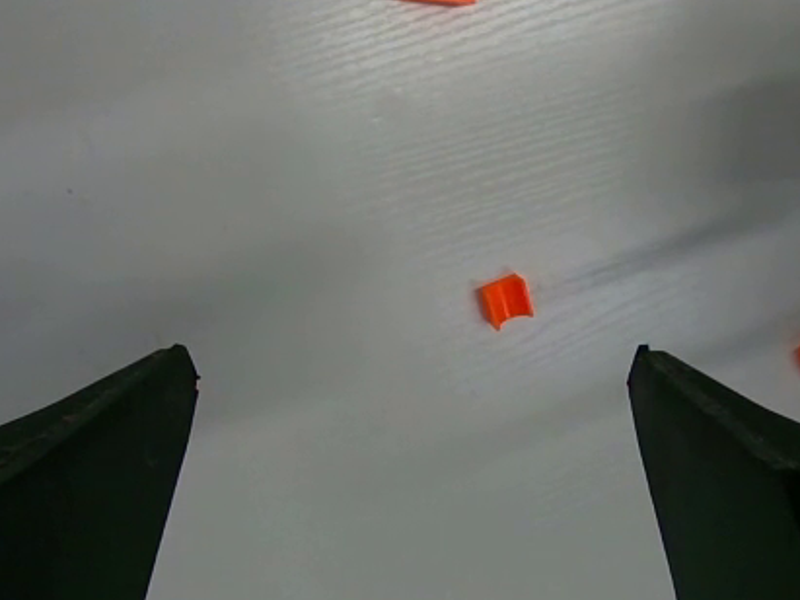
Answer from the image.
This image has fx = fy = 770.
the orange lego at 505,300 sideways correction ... right: 3 centimetres
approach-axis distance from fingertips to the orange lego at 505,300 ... 10 centimetres
